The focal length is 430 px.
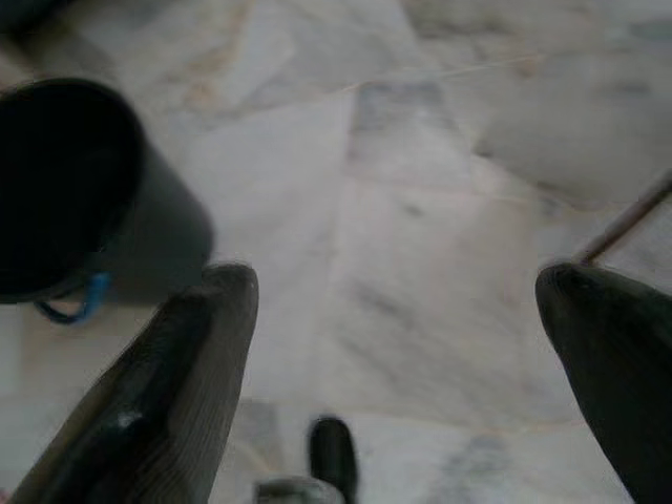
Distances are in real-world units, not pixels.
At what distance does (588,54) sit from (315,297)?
73.6 cm

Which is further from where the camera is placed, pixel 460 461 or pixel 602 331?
pixel 460 461

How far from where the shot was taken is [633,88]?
844 mm

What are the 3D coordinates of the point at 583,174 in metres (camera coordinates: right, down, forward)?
(0.481, -0.139, 0.818)

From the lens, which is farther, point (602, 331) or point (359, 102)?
point (359, 102)

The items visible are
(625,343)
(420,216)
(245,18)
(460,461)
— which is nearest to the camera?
(625,343)

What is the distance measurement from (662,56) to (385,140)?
58.5cm

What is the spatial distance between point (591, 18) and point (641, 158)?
0.31m

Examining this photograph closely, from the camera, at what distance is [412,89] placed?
33.27 inches

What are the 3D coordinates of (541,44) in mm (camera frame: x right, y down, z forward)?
(421, -411, 862)

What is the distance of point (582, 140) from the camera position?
2.728 ft

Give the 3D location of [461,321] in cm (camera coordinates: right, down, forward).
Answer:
(20.8, 12.3, 69.5)

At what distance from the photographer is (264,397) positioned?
0.68 metres

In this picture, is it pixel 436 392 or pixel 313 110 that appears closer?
pixel 436 392

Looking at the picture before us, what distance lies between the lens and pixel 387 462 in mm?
637

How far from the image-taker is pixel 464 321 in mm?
695

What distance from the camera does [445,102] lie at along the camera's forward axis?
0.84 m

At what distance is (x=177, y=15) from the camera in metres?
0.92

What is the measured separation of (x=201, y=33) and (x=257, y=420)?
2.573ft

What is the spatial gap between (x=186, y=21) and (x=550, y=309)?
3.382 ft

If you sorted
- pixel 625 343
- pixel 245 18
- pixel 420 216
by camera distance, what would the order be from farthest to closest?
1. pixel 245 18
2. pixel 420 216
3. pixel 625 343

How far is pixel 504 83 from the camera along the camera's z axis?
0.85 m

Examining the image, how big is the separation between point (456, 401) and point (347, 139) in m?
0.50
